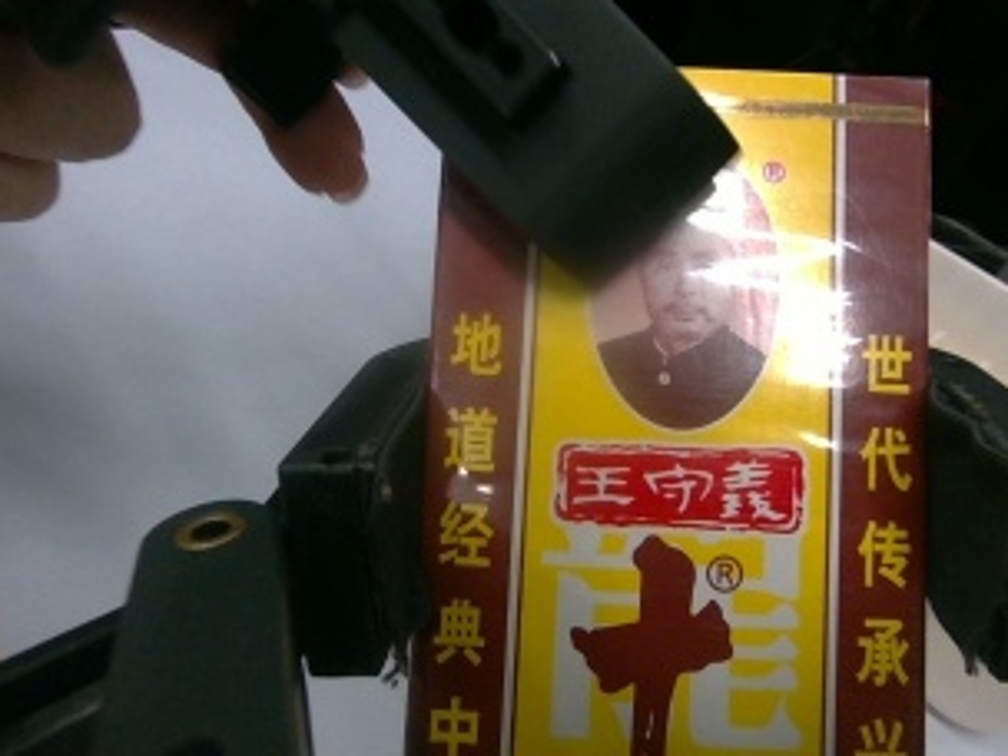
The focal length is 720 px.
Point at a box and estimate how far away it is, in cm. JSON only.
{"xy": [674, 538], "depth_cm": 7.4}
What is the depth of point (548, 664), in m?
0.072
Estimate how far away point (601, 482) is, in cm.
7.4
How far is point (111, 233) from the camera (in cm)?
33.8
